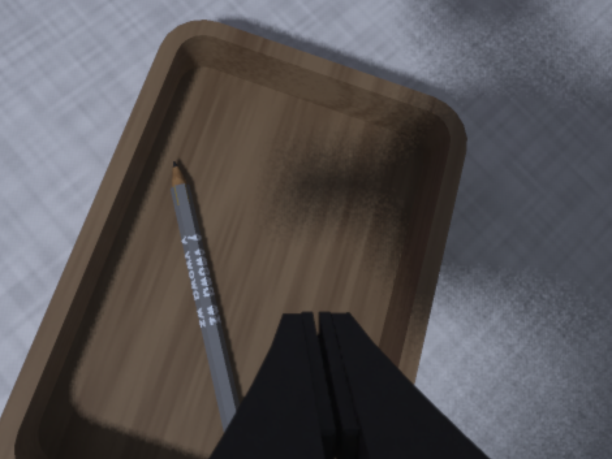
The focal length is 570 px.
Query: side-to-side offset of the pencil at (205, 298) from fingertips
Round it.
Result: I'd say 3 cm left.
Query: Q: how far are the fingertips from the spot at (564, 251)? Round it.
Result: It measures 17 cm.
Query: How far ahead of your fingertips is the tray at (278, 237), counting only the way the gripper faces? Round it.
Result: It's 11 cm.
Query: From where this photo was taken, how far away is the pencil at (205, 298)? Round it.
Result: The depth is 20 cm.
